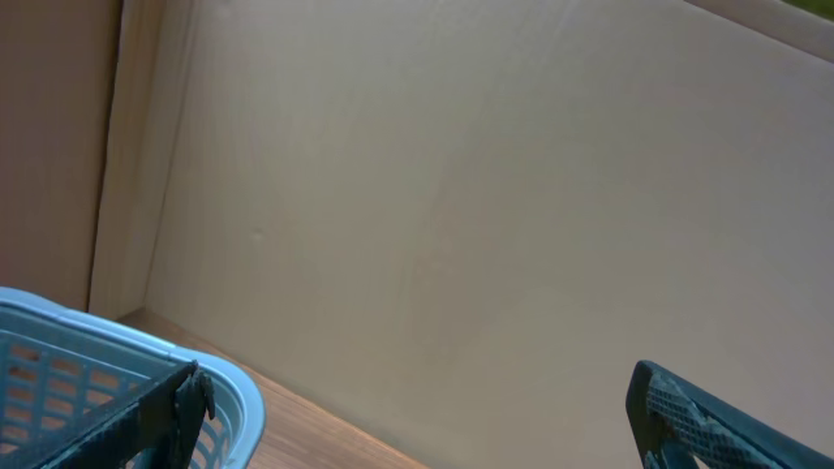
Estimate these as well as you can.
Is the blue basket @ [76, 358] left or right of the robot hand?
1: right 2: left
2
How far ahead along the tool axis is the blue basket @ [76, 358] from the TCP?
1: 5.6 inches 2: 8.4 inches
2
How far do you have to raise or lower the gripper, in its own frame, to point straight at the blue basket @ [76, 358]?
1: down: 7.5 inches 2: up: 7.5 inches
1
